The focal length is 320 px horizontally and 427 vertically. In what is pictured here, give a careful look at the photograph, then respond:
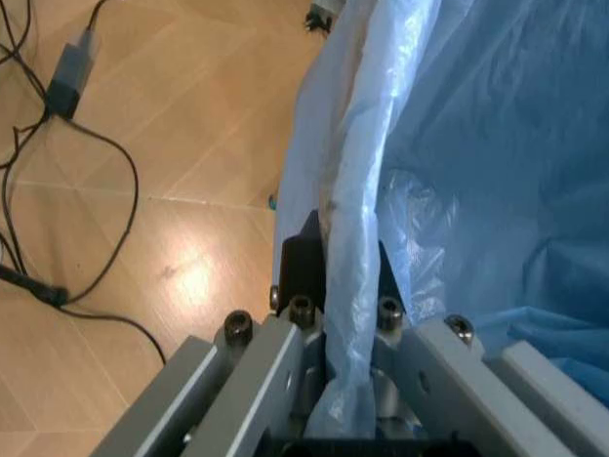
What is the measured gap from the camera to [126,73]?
0.800m

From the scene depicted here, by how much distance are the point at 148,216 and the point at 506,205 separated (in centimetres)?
74.6

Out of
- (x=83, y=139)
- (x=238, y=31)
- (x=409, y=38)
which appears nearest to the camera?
(x=409, y=38)

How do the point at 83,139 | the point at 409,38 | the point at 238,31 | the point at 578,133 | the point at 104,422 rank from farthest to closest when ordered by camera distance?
the point at 238,31, the point at 83,139, the point at 104,422, the point at 578,133, the point at 409,38

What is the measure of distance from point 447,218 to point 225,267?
2.061 feet

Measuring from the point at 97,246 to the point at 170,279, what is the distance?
0.565ft

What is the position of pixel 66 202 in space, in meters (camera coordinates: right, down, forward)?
(-0.547, -0.045, 0.721)

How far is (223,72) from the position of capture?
0.862 meters

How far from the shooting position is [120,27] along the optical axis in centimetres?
81.6

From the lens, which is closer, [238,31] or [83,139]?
[83,139]

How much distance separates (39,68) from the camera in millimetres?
752

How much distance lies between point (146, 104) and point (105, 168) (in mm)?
156

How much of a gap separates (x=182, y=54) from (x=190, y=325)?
53.5 centimetres

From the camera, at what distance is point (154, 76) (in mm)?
816

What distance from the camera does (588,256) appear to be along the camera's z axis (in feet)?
0.633

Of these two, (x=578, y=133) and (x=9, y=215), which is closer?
(x=578, y=133)

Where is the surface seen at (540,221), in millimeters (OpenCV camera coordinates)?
(159, -4, 213)

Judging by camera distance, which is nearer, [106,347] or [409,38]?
[409,38]

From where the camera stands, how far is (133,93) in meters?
0.796

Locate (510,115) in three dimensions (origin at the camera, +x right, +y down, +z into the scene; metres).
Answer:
(0.129, -0.053, 0.196)

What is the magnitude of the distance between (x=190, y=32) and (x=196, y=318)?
22.63 inches

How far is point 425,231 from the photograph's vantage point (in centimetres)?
24.2

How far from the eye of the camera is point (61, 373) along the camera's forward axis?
66.6cm
